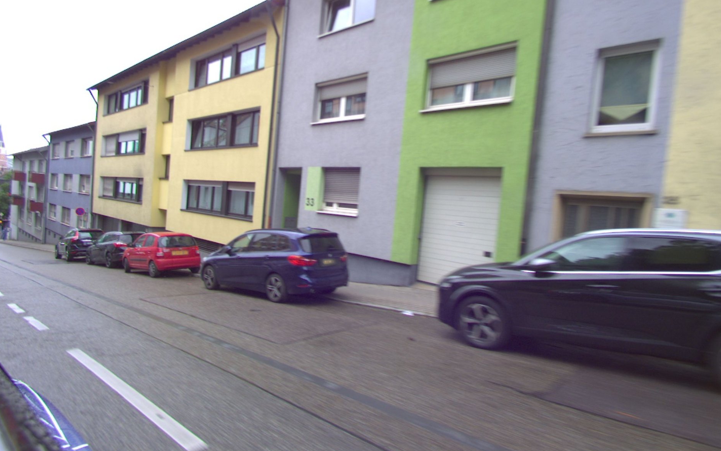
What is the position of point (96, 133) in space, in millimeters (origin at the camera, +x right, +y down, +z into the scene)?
(-18972, -6422, 27208)

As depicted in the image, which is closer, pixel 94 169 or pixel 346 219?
pixel 346 219

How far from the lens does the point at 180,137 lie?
1830cm

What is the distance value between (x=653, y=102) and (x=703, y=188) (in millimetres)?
1662

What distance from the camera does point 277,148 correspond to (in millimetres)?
13341

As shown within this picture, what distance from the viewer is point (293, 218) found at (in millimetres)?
14158

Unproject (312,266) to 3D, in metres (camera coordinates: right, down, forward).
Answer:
(-1.02, 0.85, 8.14)

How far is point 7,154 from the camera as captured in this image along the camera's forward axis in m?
48.6

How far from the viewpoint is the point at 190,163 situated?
1758 cm

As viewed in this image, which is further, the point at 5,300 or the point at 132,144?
the point at 132,144

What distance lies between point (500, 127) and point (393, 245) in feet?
12.5

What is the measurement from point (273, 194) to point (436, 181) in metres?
6.19

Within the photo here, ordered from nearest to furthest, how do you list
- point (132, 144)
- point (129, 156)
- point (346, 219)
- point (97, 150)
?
point (346, 219), point (129, 156), point (132, 144), point (97, 150)

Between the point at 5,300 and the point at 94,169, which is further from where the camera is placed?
the point at 94,169

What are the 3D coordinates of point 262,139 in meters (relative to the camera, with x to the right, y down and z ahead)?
(-3.53, -3.01, 13.82)

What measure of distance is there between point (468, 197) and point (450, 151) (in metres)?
1.15

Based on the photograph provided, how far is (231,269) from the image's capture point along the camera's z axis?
9.44 m

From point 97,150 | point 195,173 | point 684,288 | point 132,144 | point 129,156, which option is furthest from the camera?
point 97,150

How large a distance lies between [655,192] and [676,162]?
1.81 ft

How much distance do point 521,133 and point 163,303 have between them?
19.5m

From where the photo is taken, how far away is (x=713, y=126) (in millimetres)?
6219

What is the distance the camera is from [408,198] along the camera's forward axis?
9.84 m

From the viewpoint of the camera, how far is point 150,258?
12.9 m
